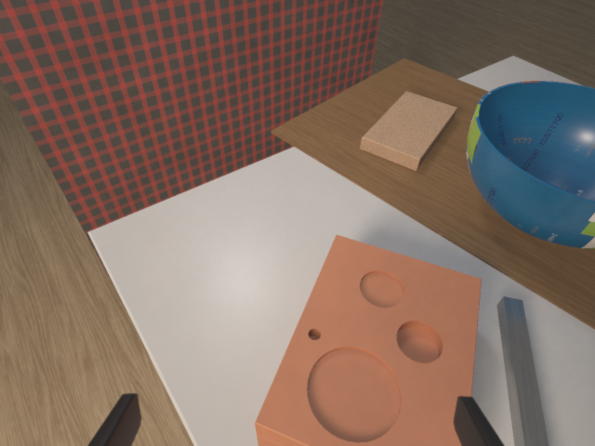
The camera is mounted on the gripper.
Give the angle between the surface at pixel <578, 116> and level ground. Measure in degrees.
77°
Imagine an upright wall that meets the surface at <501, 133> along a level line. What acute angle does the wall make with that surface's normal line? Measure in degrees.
58°
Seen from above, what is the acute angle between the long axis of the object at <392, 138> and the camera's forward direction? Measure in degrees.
32°
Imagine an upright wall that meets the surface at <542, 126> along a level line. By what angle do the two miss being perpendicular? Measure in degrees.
65°
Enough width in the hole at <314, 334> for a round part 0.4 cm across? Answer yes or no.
Yes
